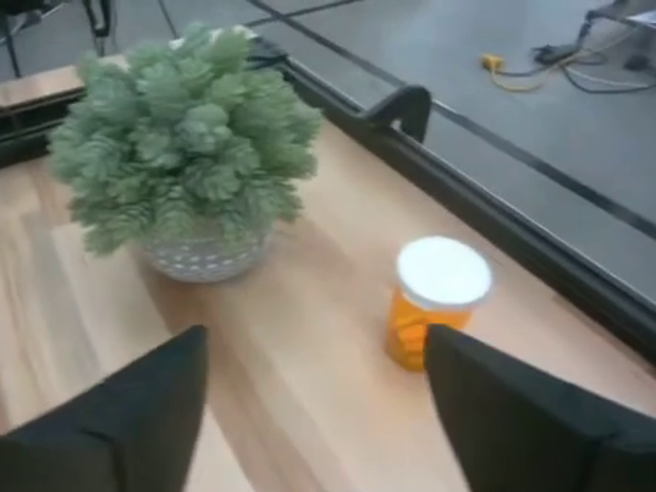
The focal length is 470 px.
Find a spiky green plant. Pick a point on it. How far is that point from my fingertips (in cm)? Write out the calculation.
Where the fingertips would meet: pixel (320, 343), depth ≈ 10.9 cm
Spiky green plant: pixel (180, 142), depth ≈ 22.4 cm
Forward = object depth - fingertip depth = 22.4 - 10.9 = 11.5 cm
Right of the fingertips ≈ -5.5 cm
Down from the fingertips ≈ -7.7 cm
Total distance = √(forward² + right² + down²) = √(11.5² + (-5.5)² + (-7.7)²) = 14.9 cm
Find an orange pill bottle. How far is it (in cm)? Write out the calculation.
Pixel: (443, 271)
Edges: (398, 281), (463, 325)
Span in the image = √((463 - 398)² + (325 - 281)²) = 78 px
Physical span ≈ 3.9 cm
Depth = focal length · physical span / span in the image = 470 · 3.9 / 78 = 23.5 cm
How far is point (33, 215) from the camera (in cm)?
36.4
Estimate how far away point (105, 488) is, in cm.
5.7
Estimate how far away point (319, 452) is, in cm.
23.3
